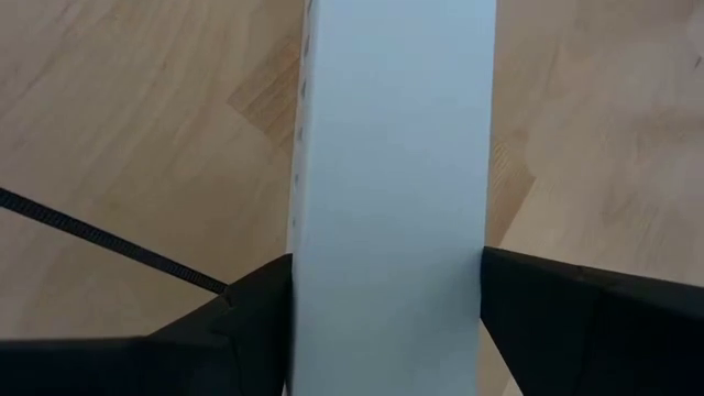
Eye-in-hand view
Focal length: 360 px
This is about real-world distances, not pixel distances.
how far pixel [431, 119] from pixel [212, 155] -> 6.8 cm
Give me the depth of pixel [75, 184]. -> 10.0 cm
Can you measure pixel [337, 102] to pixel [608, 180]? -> 15.4 cm
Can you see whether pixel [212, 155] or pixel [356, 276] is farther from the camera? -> pixel [212, 155]
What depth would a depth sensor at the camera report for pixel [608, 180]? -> 17.3 cm
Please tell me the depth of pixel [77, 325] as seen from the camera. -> 10.1 cm
